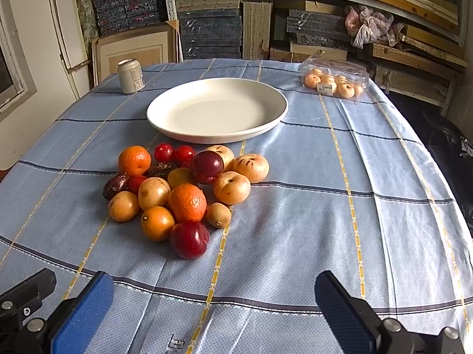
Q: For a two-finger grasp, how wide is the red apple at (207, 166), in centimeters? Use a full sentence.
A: A gripper closing on the red apple at (207, 166) needs an opening of about 3.6 centimeters.
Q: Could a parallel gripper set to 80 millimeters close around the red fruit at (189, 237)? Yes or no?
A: Yes
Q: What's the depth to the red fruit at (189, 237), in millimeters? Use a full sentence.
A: The distance from the camera to the red fruit at (189, 237) is 238 millimeters.
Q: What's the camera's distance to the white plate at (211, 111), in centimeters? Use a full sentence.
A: The white plate at (211, 111) has a depth from the camera of 45.5 centimeters.
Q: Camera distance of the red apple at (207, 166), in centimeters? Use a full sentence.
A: Along the camera's viewing axis, the red apple at (207, 166) is 27.8 centimeters out.
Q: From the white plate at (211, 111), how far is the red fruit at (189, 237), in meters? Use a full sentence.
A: Measured point to point, the white plate at (211, 111) and the red fruit at (189, 237) are 0.306 meters apart.
